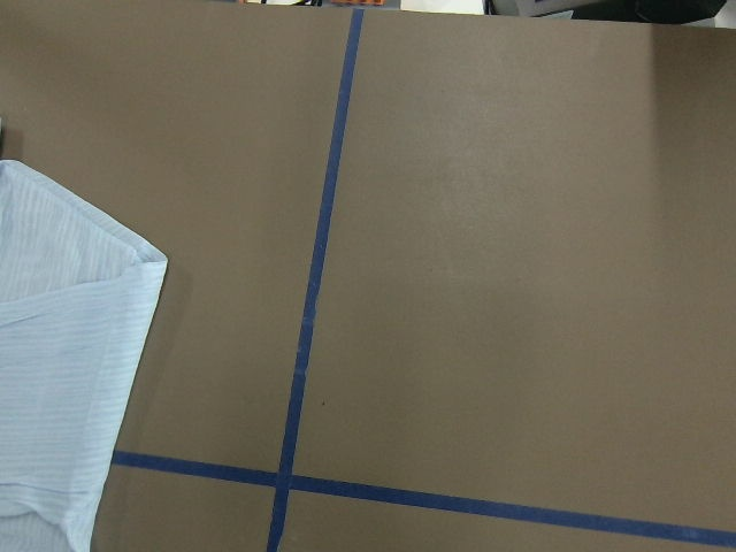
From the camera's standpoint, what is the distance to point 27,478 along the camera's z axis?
383mm

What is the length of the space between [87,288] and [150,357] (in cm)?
7.9

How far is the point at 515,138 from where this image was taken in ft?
1.43

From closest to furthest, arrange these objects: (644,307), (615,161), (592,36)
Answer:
(644,307)
(615,161)
(592,36)

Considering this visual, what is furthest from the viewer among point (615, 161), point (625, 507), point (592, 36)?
point (592, 36)

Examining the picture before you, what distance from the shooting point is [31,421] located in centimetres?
40.2

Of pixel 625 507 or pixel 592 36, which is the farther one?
pixel 592 36

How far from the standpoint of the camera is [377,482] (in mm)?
379

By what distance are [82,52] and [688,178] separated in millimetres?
534

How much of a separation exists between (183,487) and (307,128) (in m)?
0.30

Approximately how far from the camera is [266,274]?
1.388ft

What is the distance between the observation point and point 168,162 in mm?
453

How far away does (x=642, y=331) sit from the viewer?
0.39 metres

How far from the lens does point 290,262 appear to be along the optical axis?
42.4 cm

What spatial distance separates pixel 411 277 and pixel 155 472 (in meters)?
0.24

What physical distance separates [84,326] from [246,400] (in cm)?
14.5

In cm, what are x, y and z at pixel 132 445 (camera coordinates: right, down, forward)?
(-17.7, 12.8, 39.8)

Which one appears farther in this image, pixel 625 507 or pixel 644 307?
pixel 644 307

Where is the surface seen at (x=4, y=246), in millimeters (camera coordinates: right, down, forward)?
(-307, -23, 446)

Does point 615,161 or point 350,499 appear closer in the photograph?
point 350,499

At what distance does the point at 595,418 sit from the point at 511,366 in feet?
0.22

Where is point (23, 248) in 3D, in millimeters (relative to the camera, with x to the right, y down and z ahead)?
(-289, -21, 444)

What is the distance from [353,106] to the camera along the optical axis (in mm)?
454
